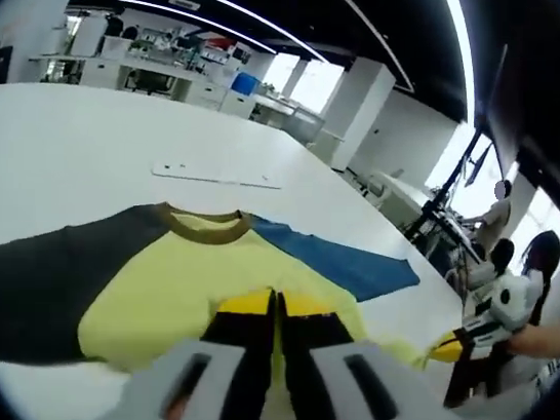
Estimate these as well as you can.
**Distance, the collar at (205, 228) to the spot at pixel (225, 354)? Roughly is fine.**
approx. 9 in

